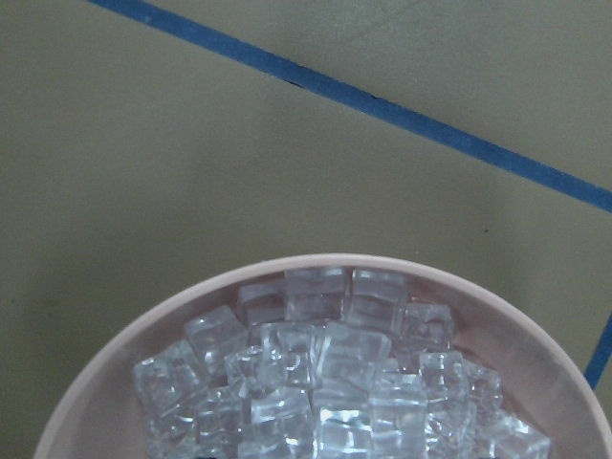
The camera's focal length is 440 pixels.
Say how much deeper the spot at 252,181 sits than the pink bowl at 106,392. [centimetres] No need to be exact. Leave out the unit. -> 6
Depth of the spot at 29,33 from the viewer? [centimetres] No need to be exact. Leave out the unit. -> 21
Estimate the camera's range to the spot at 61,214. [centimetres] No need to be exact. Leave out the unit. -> 23
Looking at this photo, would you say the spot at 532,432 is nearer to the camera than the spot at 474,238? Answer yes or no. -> yes
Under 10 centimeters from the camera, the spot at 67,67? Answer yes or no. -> no
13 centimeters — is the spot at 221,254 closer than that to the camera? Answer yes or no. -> no
